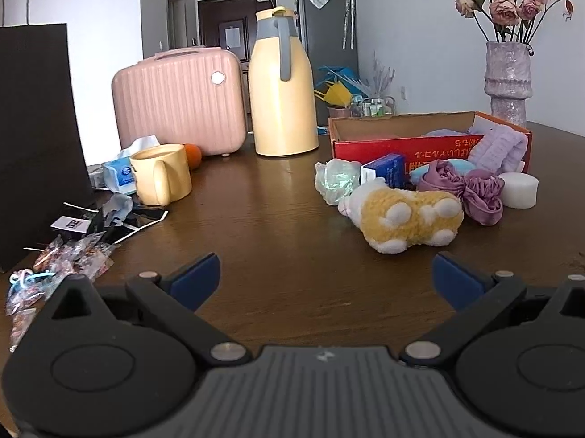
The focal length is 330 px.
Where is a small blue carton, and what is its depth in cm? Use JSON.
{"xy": [385, 165], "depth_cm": 40.5}
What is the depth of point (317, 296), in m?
0.26
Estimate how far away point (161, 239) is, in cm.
35.9
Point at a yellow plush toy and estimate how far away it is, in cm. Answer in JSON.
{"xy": [408, 215], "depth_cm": 28.7}
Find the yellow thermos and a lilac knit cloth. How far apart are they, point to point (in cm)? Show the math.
Yellow thermos: at (281, 88), depth ≈ 63.1 cm
Lilac knit cloth: at (499, 150), depth ≈ 40.4 cm
Gap across the image ≈ 34.8 cm
Depth gap = 63.1 - 40.4 = 22.7 cm
Straight-line distance = sqrt(gap across the image^2 + depth gap^2) = sqrt(34.8^2 + 22.7^2) = 41.5 cm
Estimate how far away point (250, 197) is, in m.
0.47
